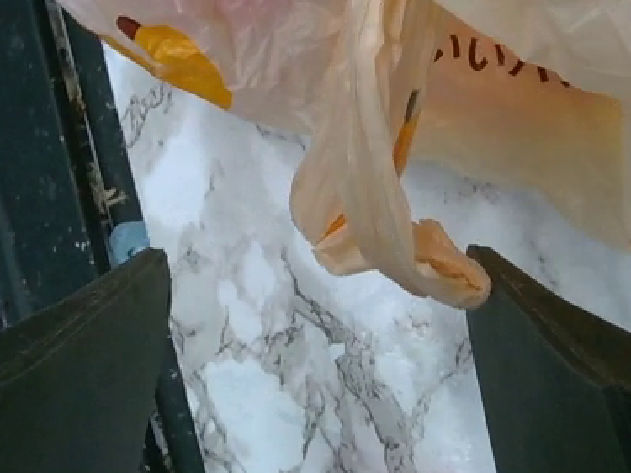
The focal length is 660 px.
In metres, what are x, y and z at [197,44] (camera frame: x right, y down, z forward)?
(-0.033, -0.054, 0.183)

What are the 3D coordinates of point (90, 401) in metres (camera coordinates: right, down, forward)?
(-0.034, 0.025, 0.104)

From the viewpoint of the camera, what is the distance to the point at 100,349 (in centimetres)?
10.7

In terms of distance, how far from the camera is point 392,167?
0.346 ft

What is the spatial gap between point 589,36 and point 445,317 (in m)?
0.172

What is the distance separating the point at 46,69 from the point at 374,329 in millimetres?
185

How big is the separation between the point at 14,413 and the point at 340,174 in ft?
0.201

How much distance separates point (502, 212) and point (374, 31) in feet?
0.478

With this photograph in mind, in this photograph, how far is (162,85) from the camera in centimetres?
27.3

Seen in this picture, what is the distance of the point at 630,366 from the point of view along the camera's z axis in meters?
0.081

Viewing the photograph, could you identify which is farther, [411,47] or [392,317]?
[392,317]

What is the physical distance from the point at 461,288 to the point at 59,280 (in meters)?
0.238

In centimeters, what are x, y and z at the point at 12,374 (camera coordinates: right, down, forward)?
(-3.7, 1.7, 8.3)

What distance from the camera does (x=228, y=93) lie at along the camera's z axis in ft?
0.652

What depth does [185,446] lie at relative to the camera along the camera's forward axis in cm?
30.0

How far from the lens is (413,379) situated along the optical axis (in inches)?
10.05

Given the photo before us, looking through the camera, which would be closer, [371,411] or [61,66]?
[371,411]

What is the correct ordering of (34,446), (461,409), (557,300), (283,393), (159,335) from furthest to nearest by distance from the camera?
(283,393)
(461,409)
(159,335)
(557,300)
(34,446)

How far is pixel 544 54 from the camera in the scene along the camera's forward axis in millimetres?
92

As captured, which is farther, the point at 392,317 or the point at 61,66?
the point at 61,66

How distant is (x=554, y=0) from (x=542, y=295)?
49 millimetres

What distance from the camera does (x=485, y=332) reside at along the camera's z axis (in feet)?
0.421

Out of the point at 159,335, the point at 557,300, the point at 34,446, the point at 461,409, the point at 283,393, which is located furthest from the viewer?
the point at 283,393
